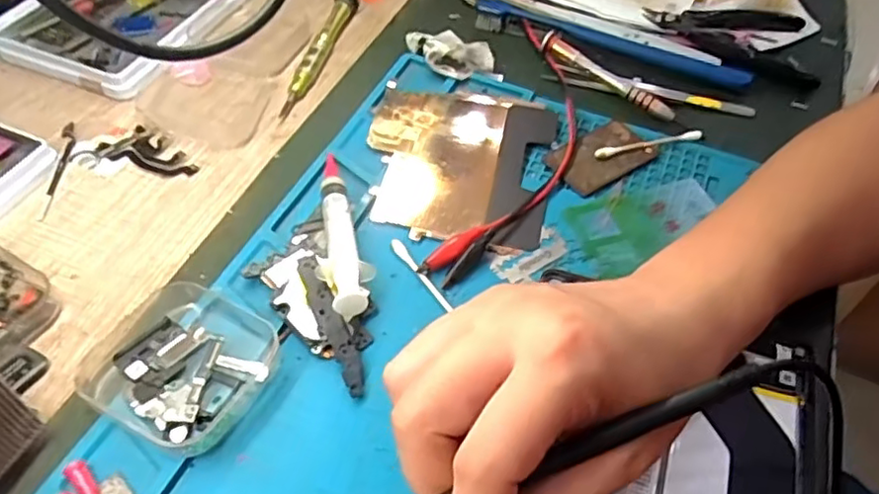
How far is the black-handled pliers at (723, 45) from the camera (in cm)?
44.8
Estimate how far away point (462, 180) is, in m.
0.352
